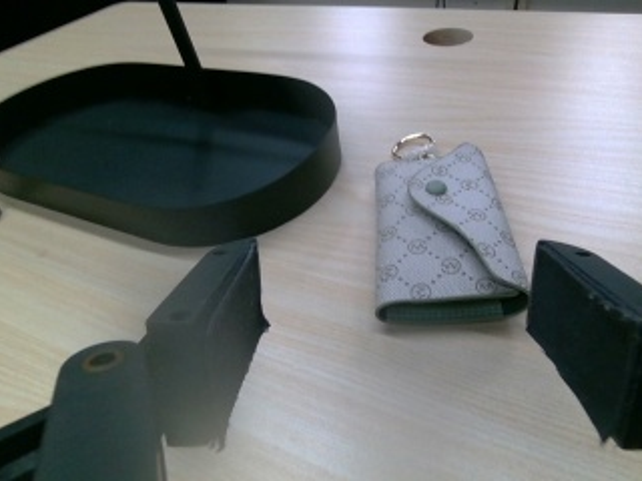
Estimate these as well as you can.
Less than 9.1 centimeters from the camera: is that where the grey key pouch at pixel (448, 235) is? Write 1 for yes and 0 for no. 0
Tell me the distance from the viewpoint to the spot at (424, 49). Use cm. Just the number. 40.1
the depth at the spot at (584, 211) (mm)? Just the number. 223
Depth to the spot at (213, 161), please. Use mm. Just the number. 310
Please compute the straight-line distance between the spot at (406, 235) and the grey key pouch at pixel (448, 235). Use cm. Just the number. 1.9
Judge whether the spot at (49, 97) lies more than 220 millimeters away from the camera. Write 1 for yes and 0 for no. 1
